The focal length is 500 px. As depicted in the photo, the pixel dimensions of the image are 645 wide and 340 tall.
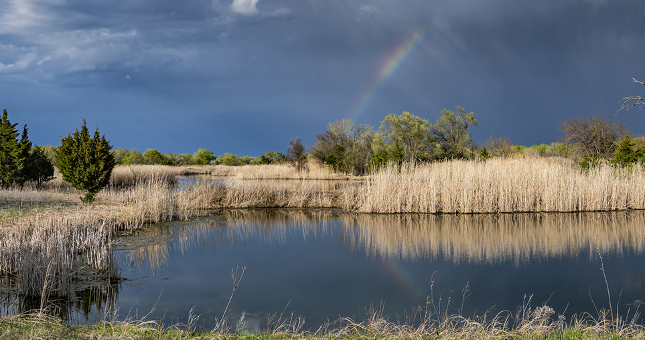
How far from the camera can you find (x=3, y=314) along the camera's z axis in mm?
5791

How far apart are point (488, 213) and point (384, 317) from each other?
10.5 meters

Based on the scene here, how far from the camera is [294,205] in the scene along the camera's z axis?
62.3ft

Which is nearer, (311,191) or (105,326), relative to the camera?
(105,326)

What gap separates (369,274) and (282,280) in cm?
143

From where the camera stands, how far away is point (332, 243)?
11.4 m

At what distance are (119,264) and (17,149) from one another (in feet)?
42.3

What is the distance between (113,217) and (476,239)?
28.6 feet

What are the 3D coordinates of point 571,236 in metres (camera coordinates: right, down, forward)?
(5.68, 1.52, 11.22)

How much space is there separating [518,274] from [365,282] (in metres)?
2.46

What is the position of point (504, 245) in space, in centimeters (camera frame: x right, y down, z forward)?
(377, 156, 1022)

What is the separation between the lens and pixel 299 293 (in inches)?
283

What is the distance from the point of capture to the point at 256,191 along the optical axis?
62.4 ft

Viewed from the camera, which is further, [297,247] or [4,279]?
[297,247]

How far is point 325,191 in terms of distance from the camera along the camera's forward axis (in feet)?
67.5

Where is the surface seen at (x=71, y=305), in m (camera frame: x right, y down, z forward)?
(-3.19, 1.72, 6.42)

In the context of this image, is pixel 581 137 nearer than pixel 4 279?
No

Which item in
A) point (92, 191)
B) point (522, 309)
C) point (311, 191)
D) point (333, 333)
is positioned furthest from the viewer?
point (311, 191)

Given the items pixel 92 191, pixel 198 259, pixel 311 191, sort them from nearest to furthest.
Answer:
1. pixel 198 259
2. pixel 92 191
3. pixel 311 191

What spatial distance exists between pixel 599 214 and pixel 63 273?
14193 mm

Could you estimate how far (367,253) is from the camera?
10.0 meters

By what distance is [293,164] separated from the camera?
4001cm

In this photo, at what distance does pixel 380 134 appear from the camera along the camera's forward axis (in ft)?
121
